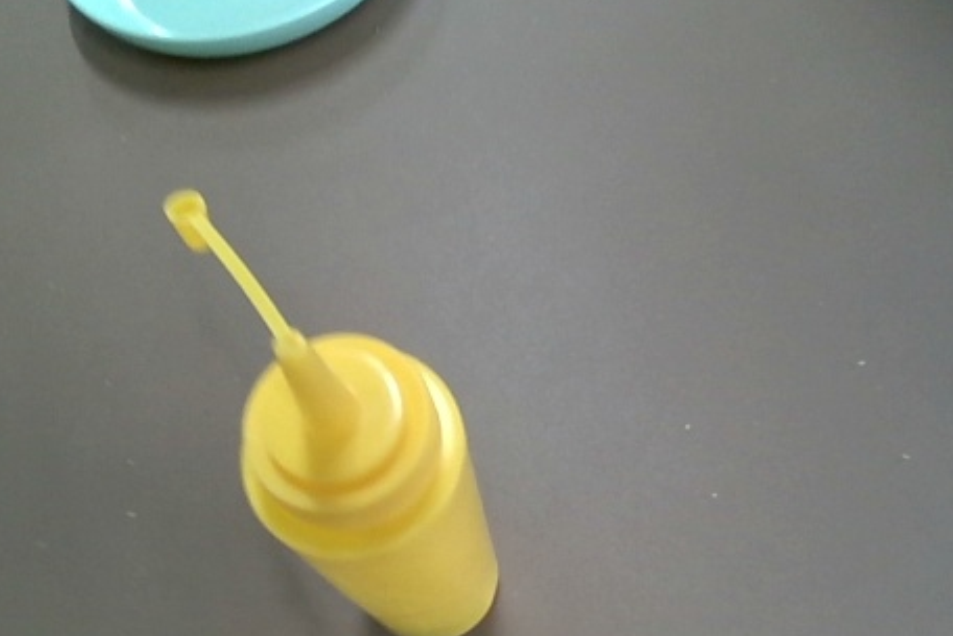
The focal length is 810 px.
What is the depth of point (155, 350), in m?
0.348
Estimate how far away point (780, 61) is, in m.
0.381
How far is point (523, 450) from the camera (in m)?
0.315
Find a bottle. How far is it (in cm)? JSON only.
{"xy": [358, 478], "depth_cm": 15.7}
